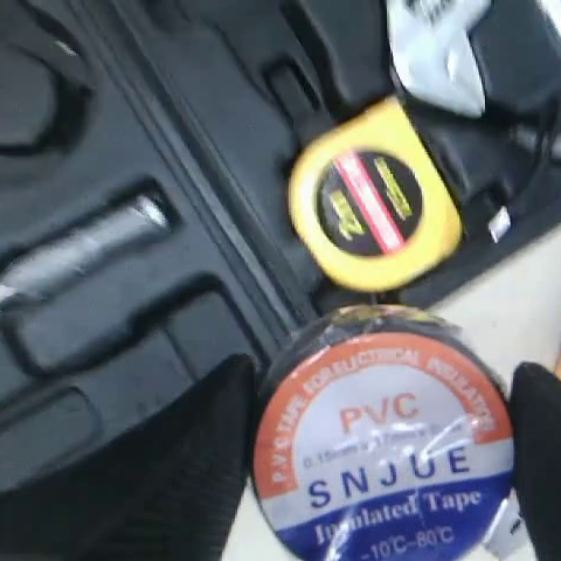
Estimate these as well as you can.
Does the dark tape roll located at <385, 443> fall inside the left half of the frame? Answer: No.
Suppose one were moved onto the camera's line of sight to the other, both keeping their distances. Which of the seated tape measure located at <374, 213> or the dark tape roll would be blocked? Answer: The seated tape measure.
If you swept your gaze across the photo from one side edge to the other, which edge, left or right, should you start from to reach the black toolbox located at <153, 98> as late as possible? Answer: Right.
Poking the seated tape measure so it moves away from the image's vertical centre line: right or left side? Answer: Left.
